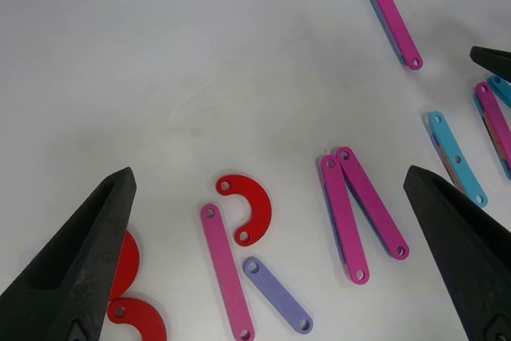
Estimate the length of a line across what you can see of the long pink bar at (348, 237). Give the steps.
Physical span ≈ 12.9 cm
Edges: (327, 155), (360, 283)
Span in pixels = √((360 - 327)² + (283 - 155)²) = 132 px
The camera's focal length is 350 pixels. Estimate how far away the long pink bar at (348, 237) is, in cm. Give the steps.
Depth = focal length · physical span / span in pixels = 350 · 12.9 / 132 = 34.2 cm
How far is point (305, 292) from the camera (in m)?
0.33
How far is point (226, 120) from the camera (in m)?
0.35
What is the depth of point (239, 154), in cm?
34.2
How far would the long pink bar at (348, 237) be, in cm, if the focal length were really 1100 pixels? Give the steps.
Depth = focal length · physical span / span in pixels = 1100 · 12.9 / 132 = 107.5 cm
